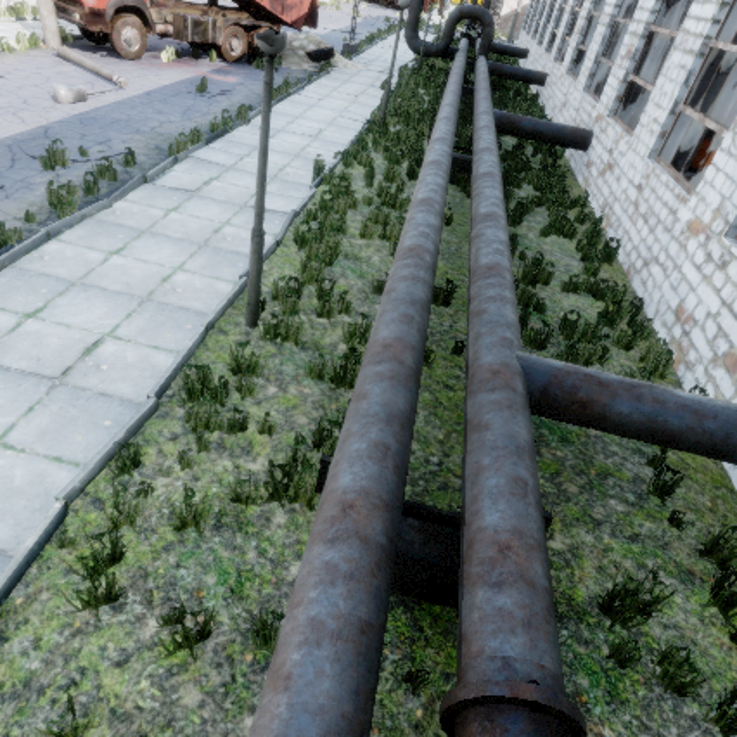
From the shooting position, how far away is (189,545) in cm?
451

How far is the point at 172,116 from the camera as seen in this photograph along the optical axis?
14.9 meters

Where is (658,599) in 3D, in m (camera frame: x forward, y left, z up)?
(4.65, -2.41, -1.94)

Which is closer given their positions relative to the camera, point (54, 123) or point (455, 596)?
point (455, 596)

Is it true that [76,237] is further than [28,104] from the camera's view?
No

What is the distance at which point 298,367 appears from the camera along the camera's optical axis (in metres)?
6.84

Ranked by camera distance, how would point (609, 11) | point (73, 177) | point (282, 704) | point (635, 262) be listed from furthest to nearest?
1. point (609, 11)
2. point (635, 262)
3. point (73, 177)
4. point (282, 704)

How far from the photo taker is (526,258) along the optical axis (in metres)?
10.9

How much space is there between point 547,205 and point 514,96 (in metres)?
14.5

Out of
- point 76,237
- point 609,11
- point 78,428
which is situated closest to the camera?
point 78,428

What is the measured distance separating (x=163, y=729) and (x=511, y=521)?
8.62 ft

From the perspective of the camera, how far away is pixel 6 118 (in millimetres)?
12417

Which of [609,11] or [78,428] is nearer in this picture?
[78,428]

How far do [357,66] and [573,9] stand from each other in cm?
979

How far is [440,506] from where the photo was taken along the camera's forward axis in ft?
17.8

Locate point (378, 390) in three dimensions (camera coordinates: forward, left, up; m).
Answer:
(4.62, -0.07, -0.19)

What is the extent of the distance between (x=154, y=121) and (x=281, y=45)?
34.0 ft

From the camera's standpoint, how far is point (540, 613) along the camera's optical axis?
125 inches

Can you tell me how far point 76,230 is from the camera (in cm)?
867

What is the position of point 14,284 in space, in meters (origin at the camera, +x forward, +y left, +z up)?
(7.15, 4.68, 1.10)

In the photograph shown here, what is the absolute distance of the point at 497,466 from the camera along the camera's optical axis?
415 centimetres

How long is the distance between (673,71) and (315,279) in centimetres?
894

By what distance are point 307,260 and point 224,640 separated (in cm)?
579
